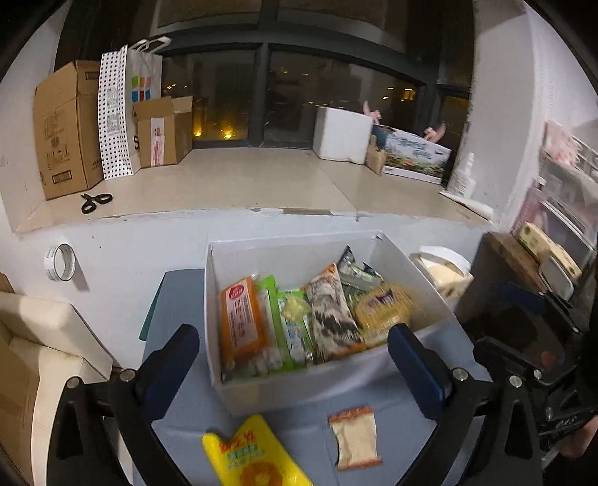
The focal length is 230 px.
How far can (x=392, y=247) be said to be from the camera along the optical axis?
0.355 metres

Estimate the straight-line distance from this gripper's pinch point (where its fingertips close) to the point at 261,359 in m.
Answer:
0.126

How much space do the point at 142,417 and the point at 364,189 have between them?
571mm

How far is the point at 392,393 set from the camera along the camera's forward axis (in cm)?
26.7

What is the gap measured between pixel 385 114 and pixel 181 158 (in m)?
0.823

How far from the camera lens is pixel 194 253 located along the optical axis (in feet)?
1.339

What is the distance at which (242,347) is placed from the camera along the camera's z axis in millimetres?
237

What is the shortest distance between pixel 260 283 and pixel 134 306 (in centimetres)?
39.1

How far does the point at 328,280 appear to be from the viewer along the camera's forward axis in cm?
33.5

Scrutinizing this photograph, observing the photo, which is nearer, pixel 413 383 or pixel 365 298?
pixel 413 383

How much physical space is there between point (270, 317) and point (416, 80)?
3.521 ft

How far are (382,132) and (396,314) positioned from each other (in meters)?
0.618

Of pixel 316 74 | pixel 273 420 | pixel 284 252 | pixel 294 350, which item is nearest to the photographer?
pixel 273 420

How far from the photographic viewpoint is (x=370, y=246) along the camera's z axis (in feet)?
1.290

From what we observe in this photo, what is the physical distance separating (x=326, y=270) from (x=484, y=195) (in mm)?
665

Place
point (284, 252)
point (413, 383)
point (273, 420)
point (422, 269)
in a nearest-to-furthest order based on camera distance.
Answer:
1. point (413, 383)
2. point (273, 420)
3. point (284, 252)
4. point (422, 269)

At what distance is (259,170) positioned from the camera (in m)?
0.552

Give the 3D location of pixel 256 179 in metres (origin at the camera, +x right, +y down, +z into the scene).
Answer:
(-0.088, -0.181, 0.498)

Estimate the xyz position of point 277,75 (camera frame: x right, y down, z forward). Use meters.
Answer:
(-0.064, -0.677, 0.649)

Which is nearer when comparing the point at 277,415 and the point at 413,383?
the point at 413,383

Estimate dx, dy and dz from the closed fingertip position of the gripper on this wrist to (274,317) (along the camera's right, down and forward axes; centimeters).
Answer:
(-2.5, 3.7, 14.3)

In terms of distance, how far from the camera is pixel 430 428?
21.4cm

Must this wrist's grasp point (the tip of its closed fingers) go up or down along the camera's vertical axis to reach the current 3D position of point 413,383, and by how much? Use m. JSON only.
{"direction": "down", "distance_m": 0.017}

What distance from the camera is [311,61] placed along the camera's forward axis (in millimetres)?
625

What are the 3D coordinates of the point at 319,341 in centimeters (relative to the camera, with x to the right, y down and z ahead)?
(3.1, 10.3, 27.2)

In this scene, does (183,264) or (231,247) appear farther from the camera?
(183,264)

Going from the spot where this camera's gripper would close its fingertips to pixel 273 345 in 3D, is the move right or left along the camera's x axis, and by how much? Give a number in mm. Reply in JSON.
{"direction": "left", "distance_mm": 23}
